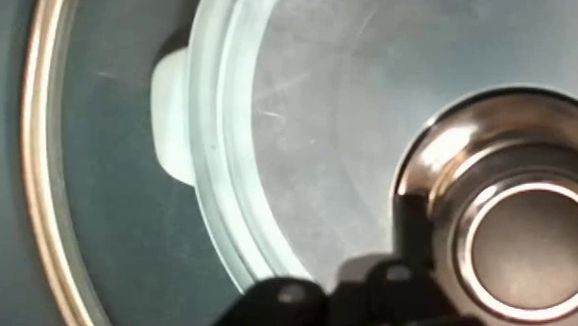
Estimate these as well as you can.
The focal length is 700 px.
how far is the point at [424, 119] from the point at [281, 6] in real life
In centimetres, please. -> 6.0 centimetres
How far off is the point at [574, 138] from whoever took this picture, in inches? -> 6.1 inches
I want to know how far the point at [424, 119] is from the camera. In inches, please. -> 9.3 inches
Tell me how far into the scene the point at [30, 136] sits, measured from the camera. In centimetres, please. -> 19.7 centimetres
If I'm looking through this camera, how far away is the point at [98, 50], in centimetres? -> 20.7 centimetres
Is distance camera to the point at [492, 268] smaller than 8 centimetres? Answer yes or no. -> no
